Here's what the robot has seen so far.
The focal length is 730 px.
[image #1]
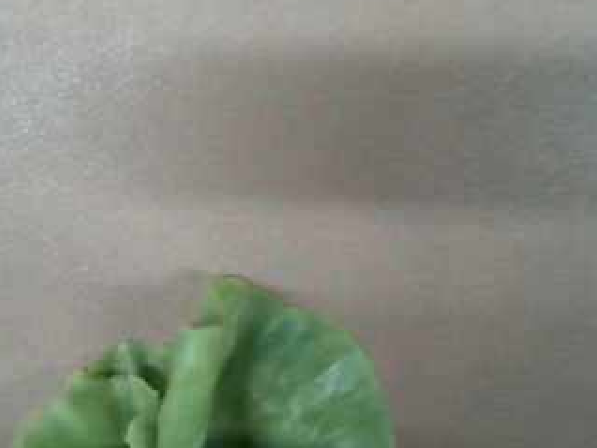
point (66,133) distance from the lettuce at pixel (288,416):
7.4 cm
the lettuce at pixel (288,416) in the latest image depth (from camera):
14.9 cm
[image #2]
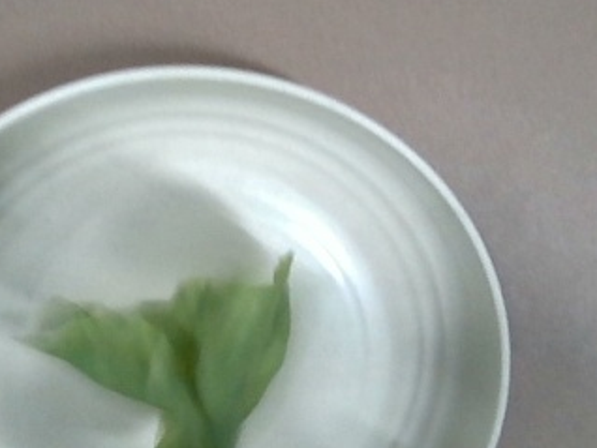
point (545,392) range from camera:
26.1 cm
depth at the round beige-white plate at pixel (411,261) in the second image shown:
22.5 cm
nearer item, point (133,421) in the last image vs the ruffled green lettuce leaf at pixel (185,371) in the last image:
the ruffled green lettuce leaf at pixel (185,371) in the last image
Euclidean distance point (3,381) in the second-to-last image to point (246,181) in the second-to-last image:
7.0 cm
